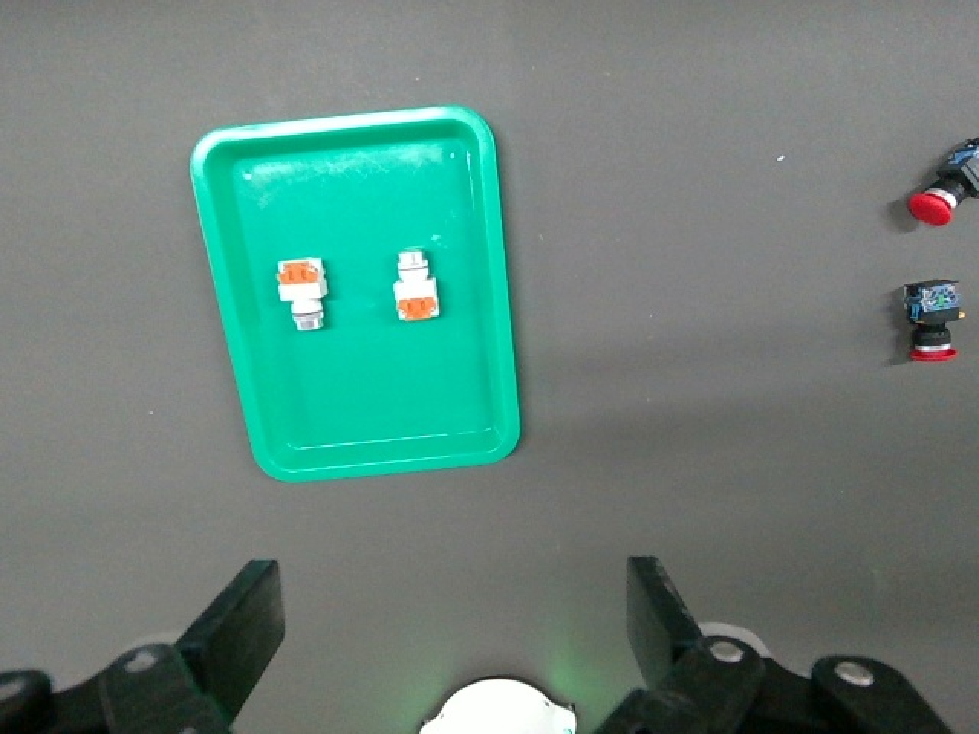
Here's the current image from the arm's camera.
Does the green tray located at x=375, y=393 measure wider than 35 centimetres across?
No

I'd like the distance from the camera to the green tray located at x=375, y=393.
59.5 centimetres

